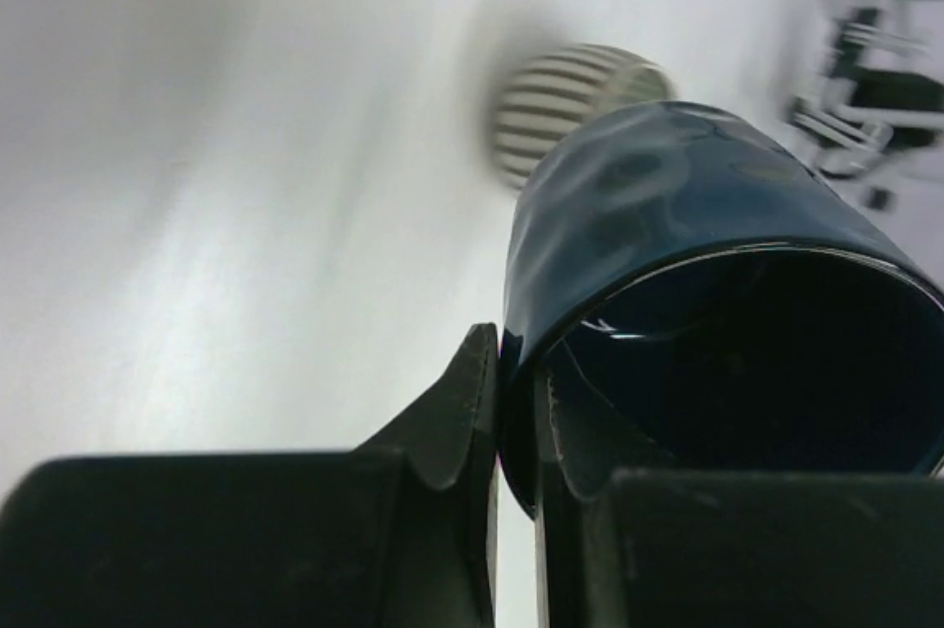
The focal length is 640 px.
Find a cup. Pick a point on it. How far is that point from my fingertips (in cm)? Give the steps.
Where the fingertips would meet: pixel (516, 341), depth ≈ 14.9 cm
Cup: pixel (697, 287), depth ≈ 18.7 cm
Forward = object depth − fingertip depth = 18.7 − 14.9 = 3.8 cm
Right of the fingertips ≈ 5.3 cm
Down from the fingertips ≈ -1.1 cm
Straight-line distance = √(forward² + right² + down²) = √(3.8² + 5.3² + (-1.1)²) = 6.6 cm
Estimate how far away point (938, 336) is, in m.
0.122
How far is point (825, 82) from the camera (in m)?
0.619
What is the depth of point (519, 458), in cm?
11.4
